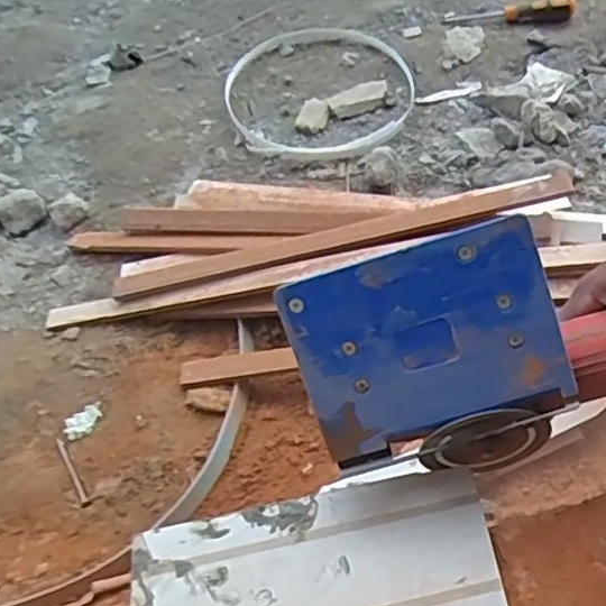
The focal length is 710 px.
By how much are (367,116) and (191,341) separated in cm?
39.9

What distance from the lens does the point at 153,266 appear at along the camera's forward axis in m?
0.835

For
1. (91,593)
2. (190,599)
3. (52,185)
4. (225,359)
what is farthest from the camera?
(52,185)

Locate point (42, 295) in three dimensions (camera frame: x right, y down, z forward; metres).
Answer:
(-0.286, -0.007, 0.882)

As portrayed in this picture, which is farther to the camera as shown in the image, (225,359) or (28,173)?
(28,173)

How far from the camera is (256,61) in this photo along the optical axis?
3.481 ft

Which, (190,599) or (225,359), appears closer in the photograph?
(190,599)

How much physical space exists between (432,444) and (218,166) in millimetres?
576

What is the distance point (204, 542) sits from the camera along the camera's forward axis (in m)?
0.524

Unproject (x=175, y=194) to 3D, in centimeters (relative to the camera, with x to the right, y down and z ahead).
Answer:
(-14.7, -13.2, 92.5)

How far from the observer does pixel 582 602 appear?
1.480 ft

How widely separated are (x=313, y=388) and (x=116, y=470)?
298 millimetres

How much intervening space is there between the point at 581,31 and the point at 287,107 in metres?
0.453

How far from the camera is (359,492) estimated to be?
0.521m

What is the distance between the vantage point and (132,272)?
0.841 metres

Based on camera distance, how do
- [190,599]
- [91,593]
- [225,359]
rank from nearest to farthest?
1. [190,599]
2. [91,593]
3. [225,359]

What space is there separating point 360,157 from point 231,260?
9.76 inches

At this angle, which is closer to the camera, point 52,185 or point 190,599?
point 190,599

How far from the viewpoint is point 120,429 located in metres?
0.737

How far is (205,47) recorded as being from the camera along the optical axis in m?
1.100

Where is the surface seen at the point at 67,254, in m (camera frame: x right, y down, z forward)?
(-0.267, -0.056, 0.912)

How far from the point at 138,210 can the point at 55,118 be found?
0.246m

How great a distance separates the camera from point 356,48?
105.3 centimetres
